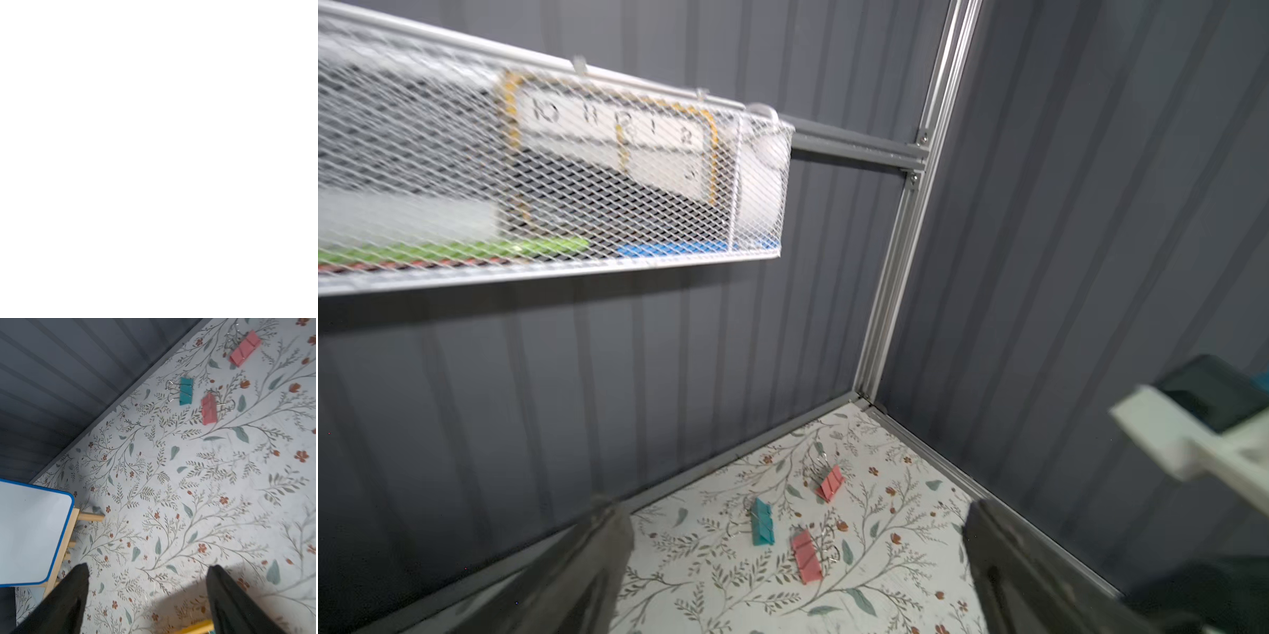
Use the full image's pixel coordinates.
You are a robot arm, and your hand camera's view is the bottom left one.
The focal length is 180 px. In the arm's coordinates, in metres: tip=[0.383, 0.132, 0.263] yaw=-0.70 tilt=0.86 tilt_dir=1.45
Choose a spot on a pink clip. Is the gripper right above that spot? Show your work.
Pink clip: at (209, 409)
Where the gripper would land: (228, 534)
Gap right in the picture ≈ -0.013 m
Gap up in the picture ≈ 0.216 m
Picture right, in the arm's axes = (cos(yaw), sin(yaw)) = (cos(-0.70), sin(-0.70)) = (0.765, -0.644)
Picture up, in the arm's axes = (-sin(yaw), cos(yaw)) = (0.644, 0.765)
Move = gap right × picture right + gap up × picture up = -0.013 × (0.765, -0.644) + 0.216 × (0.644, 0.765) = (0.129, 0.174) m
Goal = tip + move = (0.383, 0.132) + (0.129, 0.174) = (0.512, 0.306) m
Distance to move = √(0.129² + 0.174²) = 0.217 m
Lined up (within 0.02 m)? 0.217 ≥ 0.02, so no
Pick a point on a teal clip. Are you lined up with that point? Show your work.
Teal clip: at (186, 391)
Where the gripper would land: (228, 534)
Gap right in the picture ≈ -0.056 m
Gap up in the picture ≈ 0.267 m
Picture right, in the arm's axes = (cos(yaw), sin(yaw)) = (cos(-0.70), sin(-0.70)) = (0.765, -0.644)
Picture up, in the arm's axes = (-sin(yaw), cos(yaw)) = (0.644, 0.765)
Move = gap right × picture right + gap up × picture up = -0.056 × (0.765, -0.644) + 0.267 × (0.644, 0.765) = (0.129, 0.240) m
Goal = tip + move = (0.383, 0.132) + (0.129, 0.240) = (0.512, 0.372) m
Distance to move = √(0.129² + 0.240²) = 0.272 m
Lined up (within 0.02 m)? 0.272 ≥ 0.02, so no
